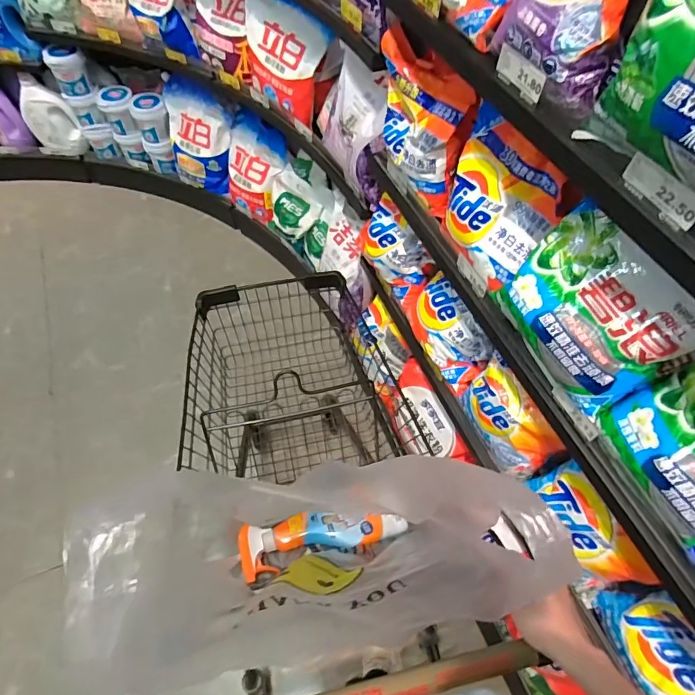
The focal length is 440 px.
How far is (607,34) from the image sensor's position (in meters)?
0.465

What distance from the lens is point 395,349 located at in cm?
128.2

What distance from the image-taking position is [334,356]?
1.175 meters

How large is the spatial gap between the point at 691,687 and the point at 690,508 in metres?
0.352

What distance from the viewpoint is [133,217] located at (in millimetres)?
2109

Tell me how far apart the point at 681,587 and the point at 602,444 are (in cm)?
19.1

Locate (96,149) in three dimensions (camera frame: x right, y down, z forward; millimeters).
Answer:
(-1184, -935, 2110)

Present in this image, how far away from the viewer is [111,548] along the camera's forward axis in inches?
11.36

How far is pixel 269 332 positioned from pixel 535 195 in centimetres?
69.1

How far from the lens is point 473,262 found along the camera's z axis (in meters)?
0.788

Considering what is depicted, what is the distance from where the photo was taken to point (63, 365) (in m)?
1.704

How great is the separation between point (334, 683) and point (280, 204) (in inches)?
61.68

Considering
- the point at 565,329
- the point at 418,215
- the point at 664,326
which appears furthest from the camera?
the point at 418,215

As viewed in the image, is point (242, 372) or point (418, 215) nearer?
point (418, 215)

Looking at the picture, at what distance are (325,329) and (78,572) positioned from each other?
3.049ft

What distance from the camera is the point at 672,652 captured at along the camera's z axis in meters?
0.686

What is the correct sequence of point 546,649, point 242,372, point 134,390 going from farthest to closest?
point 134,390 > point 242,372 > point 546,649

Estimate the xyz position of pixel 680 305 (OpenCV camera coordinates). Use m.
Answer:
(0.389, -0.049, 0.519)

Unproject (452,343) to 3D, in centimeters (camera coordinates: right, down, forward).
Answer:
(23.3, -0.8, 98.3)

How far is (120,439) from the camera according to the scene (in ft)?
5.211

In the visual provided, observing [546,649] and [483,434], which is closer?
[546,649]

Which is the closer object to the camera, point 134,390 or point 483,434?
point 483,434

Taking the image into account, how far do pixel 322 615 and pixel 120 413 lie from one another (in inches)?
55.46
